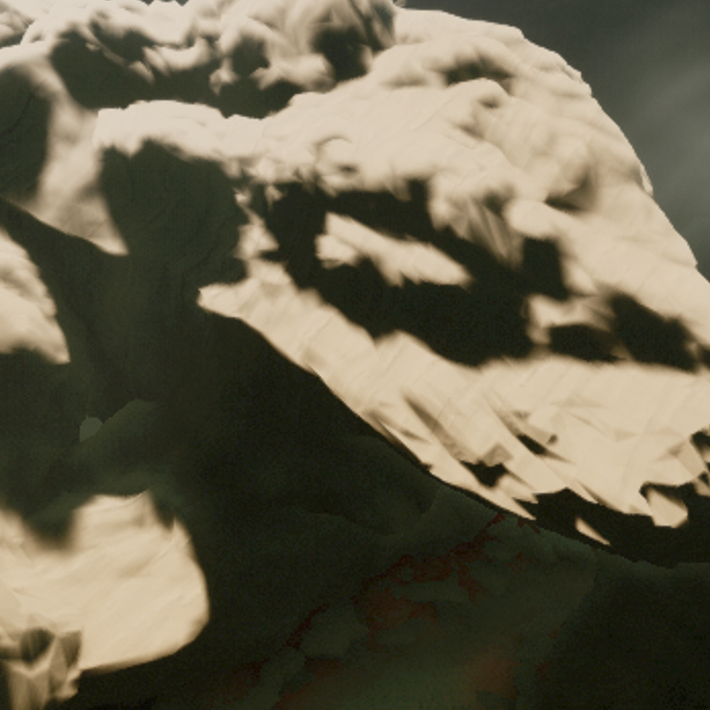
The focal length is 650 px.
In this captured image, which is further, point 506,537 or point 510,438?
point 506,537

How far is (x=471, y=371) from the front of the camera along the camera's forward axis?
22.1 metres

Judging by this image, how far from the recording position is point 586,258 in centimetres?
2431

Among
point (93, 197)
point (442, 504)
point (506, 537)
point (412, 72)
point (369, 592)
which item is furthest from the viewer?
point (506, 537)

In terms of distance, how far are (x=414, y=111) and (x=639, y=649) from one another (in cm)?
2475

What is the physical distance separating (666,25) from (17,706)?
70659 mm

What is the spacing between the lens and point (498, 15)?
68.7m

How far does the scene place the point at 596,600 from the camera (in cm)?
2995

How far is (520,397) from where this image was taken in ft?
69.3

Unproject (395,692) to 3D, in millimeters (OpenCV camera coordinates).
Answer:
(1875, 15553, 28148)

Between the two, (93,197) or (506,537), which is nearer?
(93,197)

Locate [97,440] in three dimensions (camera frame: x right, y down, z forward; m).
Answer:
(-10.48, 3.59, 25.72)

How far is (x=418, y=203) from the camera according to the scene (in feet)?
81.7

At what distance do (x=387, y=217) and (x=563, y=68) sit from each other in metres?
12.1

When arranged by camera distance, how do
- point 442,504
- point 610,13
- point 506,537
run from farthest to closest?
1. point 610,13
2. point 506,537
3. point 442,504

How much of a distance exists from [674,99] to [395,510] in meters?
55.0

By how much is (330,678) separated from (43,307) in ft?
64.3

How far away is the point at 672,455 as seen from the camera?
20070 mm

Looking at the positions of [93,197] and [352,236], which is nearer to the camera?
[352,236]

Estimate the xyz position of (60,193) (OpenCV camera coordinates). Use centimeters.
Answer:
(-1230, -648, 2785)

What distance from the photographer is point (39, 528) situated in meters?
21.3

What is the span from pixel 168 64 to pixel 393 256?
57.2ft

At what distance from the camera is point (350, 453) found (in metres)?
26.4
